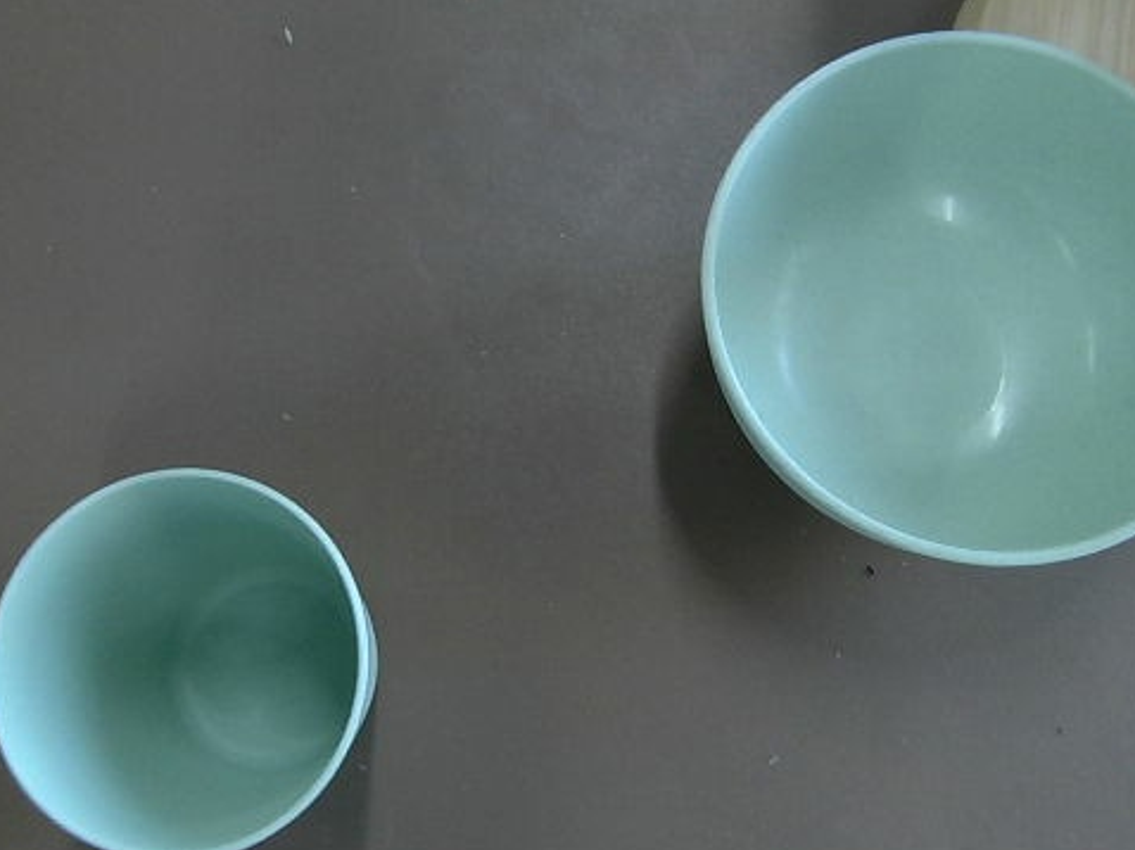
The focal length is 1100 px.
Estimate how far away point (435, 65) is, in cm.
33.5
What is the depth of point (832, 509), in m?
0.253
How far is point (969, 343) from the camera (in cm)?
31.3
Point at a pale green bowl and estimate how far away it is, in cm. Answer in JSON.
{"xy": [981, 290], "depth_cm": 31.4}
